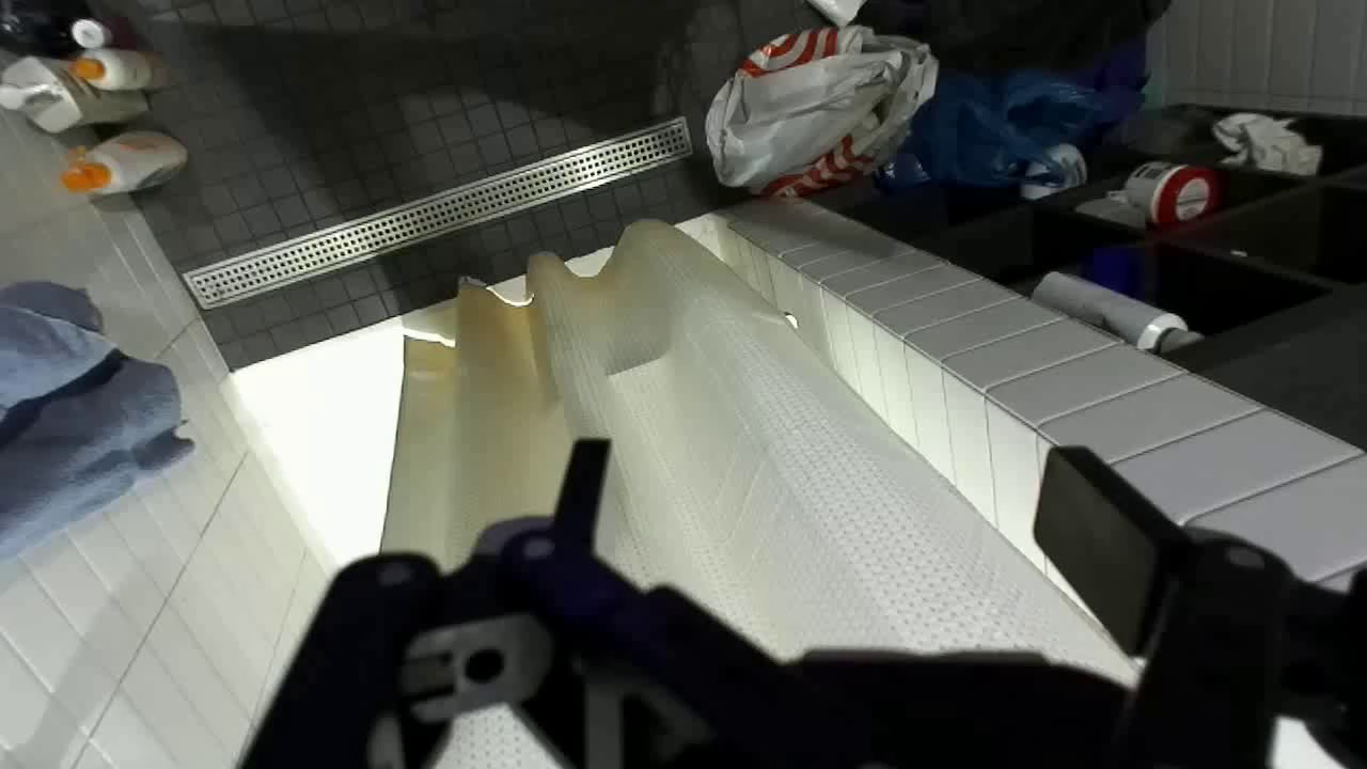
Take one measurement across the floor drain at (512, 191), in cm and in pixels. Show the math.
Real size ≈ 89.5 cm
Edges: (191, 293), (689, 136)
Size in pixels = √((689 − 191)² + (293 − 136)²) = 522 px
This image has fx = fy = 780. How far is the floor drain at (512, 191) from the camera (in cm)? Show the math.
Distance from the camera = focal length × real size ÷ size in pixels = 780 × 89.5 ÷ 522 = 133.7 cm
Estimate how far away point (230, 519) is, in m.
1.216
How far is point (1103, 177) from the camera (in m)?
1.271
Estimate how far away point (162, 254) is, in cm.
127.4
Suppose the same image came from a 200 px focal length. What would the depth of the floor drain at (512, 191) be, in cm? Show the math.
Distance from the camera = focal length × real size ÷ size in pixels = 200 × 89.5 ÷ 522 = 34.3 cm
